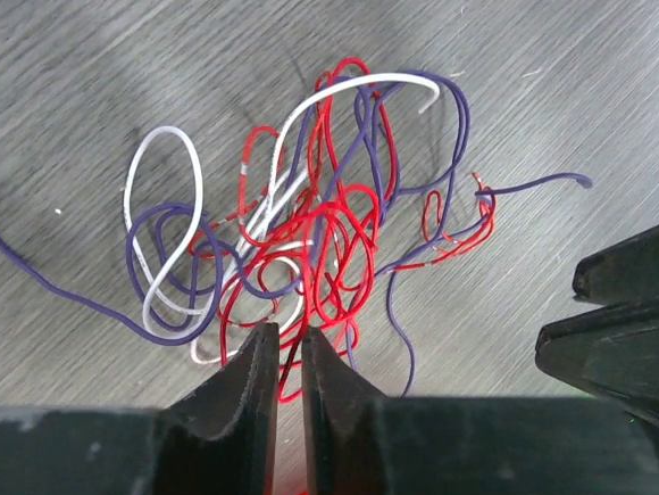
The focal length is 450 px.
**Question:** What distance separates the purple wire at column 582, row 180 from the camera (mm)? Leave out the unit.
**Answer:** 254

